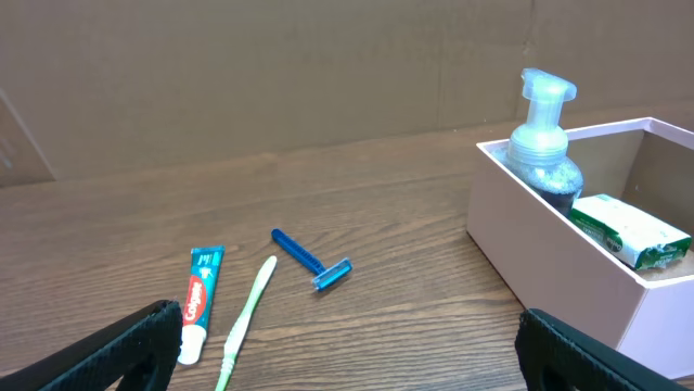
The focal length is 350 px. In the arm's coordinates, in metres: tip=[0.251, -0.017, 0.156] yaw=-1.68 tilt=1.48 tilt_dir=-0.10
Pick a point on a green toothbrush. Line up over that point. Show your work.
Green toothbrush: at (232, 347)
Going straight down, the gripper lands: below the image
Gap right in the image ≈ -0.104 m
Gap up in the image ≈ 0.112 m
Image right, in the arm's axes = (cos(yaw), sin(yaw)) = (cos(-1.68), sin(-1.68)) = (-0.109, -0.994)
Image up, in the arm's axes = (-sin(yaw), cos(yaw)) = (0.994, -0.109)
Move = gap right * image right + gap up * image up = -0.104 * (-0.109, -0.994) + 0.112 * (0.994, -0.109) = (0.123, 0.091) m
Goal = tip + move = (0.251, -0.017) + (0.123, 0.091) = (0.374, 0.074) m
Length of the move = sqrt(0.123^2 + 0.091^2) = 0.153 m
Lined up before the move (within 0.02 m)? 0.153 >= 0.02, so no
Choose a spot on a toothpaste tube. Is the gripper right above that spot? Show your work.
Toothpaste tube: at (206, 262)
Going straight down, the gripper lands: below the image
Gap right in the image ≈ -0.155 m
Gap up in the image ≈ 0.205 m
Image right, in the arm's axes = (cos(yaw), sin(yaw)) = (cos(-1.68), sin(-1.68)) = (-0.109, -0.994)
Image up, in the arm's axes = (-sin(yaw), cos(yaw)) = (0.994, -0.109)
Move = gap right * image right + gap up * image up = -0.155 * (-0.109, -0.994) + 0.205 * (0.994, -0.109) = (0.221, 0.132) m
Goal = tip + move = (0.251, -0.017) + (0.221, 0.132) = (0.472, 0.115) m
Length of the move = sqrt(0.221^2 + 0.132^2) = 0.257 m
Lined up (within 0.02 m)? 0.257 >= 0.02, so no
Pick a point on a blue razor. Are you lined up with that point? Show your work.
Blue razor: at (331, 275)
Going straight down, the gripper lands: below the image
Gap right in the image ≈ -0.026 m
Gap up in the image ≈ 0.176 m
Image right, in the arm's axes = (cos(yaw), sin(yaw)) = (cos(-1.68), sin(-1.68)) = (-0.109, -0.994)
Image up, in the arm's axes = (-sin(yaw), cos(yaw)) = (0.994, -0.109)
Move = gap right * image right + gap up * image up = -0.026 * (-0.109, -0.994) + 0.176 * (0.994, -0.109) = (0.178, 0.007) m
Goal = tip + move = (0.251, -0.017) + (0.178, 0.007) = (0.429, -0.010) m
Length of the move = sqrt(0.178^2 + 0.007^2) = 0.178 m
Lined up (within 0.02 m)? 0.178 >= 0.02, so no
